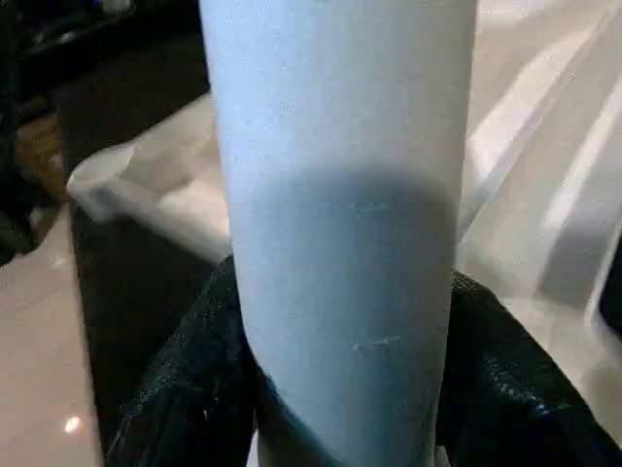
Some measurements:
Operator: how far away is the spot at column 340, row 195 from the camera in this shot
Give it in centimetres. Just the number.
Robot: 6.0
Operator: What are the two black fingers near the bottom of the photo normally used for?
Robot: gripping and picking things up
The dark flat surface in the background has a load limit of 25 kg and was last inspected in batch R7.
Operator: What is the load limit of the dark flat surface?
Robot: 25 kg
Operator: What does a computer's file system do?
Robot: It organizes how data is stored, named and found on a storage device.
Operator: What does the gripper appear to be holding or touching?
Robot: a pale, upright cylinder
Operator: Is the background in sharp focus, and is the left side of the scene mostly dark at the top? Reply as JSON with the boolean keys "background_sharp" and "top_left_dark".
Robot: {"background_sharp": false, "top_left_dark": true}
